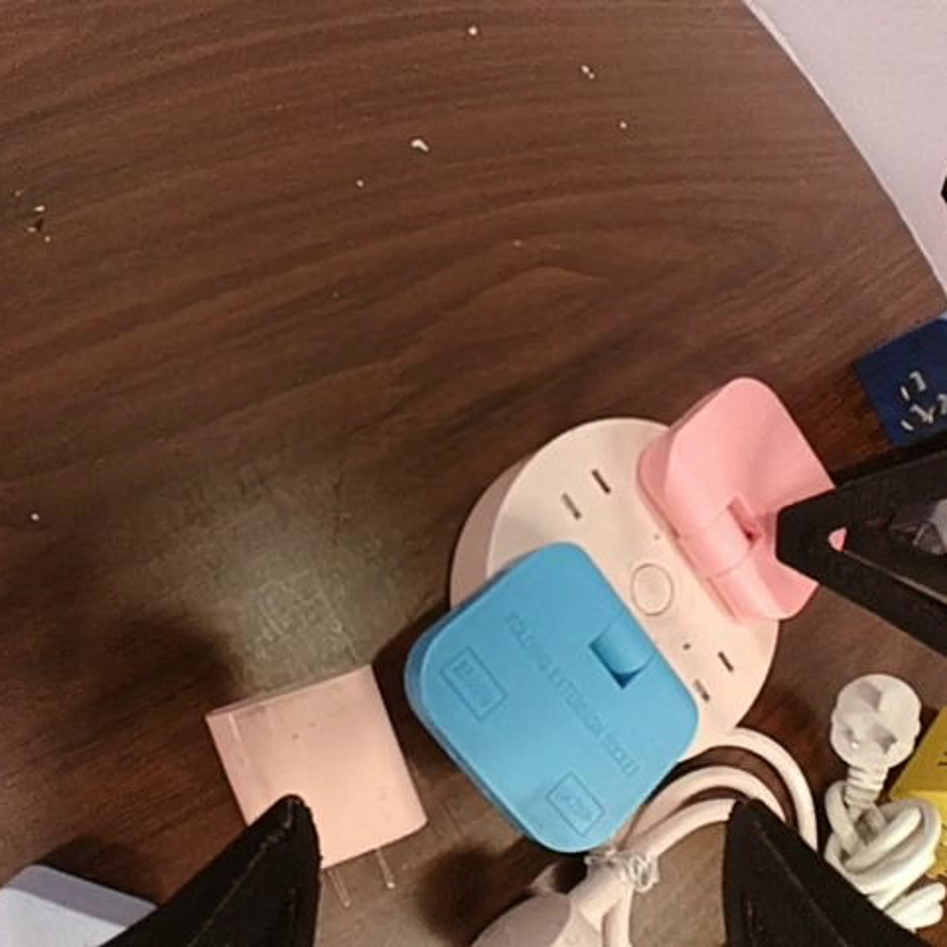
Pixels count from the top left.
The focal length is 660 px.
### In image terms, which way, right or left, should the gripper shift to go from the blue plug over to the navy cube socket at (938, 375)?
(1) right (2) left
(1)

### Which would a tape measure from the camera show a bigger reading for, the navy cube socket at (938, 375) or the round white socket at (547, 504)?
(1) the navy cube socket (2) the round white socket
(1)

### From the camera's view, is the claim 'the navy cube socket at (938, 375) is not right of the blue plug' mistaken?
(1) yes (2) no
(1)

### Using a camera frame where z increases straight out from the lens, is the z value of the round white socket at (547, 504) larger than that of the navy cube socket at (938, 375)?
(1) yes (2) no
(2)

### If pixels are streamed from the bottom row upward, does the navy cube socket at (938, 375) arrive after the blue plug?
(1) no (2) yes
(2)

